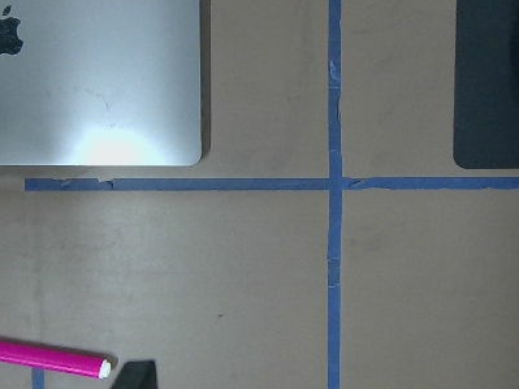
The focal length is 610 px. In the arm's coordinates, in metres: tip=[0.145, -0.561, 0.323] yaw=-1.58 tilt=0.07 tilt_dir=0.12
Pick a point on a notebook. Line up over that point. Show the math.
Notebook: pixel (37, 8)
Where the gripper would land: (313, 208)
Gap right in the picture ≈ -0.207 m
Gap up in the picture ≈ 0.158 m
Picture right, in the arm's axes = (cos(yaw), sin(yaw)) = (cos(-1.58), sin(-1.58)) = (-0.009, -1.000)
Picture up, in the arm's axes = (-sin(yaw), cos(yaw)) = (1.000, -0.009)
Move = gap right × picture right + gap up × picture up = -0.207 × (-0.009, -1.000) + 0.158 × (1.000, -0.009) = (0.160, 0.206) m
New position = tip + move = (0.145, -0.561) + (0.160, 0.206) = (0.305, -0.355) m
Distance to move = √(0.160² + 0.206²) = 0.261 m
Already lined up (within 0.02 m)? 0.261 ≥ 0.02, so no
